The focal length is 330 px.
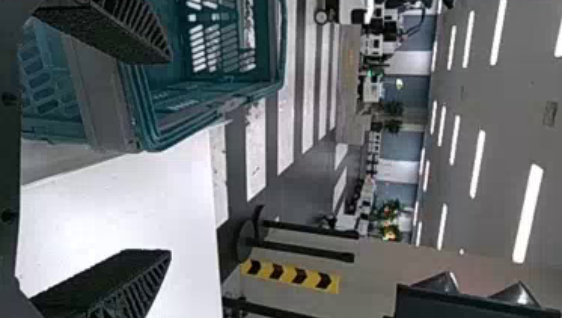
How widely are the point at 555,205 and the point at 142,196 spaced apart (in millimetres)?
3903

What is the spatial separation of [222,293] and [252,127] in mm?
1265

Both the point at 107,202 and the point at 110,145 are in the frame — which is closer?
the point at 110,145

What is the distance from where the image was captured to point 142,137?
0.212m

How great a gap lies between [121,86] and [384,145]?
42.973ft

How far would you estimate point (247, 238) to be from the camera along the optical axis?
2.616 m

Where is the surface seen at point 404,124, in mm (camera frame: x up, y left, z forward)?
(1323, -4703, 12210)

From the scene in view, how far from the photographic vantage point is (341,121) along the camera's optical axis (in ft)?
22.247

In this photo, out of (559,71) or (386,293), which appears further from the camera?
(559,71)

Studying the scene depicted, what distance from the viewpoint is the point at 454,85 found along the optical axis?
847.2 cm

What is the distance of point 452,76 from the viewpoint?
8.696 metres

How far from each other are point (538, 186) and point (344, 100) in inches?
157.40

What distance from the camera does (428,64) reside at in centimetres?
1162.1

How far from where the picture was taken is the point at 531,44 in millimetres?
3966

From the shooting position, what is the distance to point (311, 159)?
469.8 cm

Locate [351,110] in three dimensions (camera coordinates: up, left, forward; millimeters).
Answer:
(1141, -1678, 7644)

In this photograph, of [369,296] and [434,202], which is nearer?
[369,296]

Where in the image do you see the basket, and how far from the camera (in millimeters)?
(178, 121), 263 millimeters
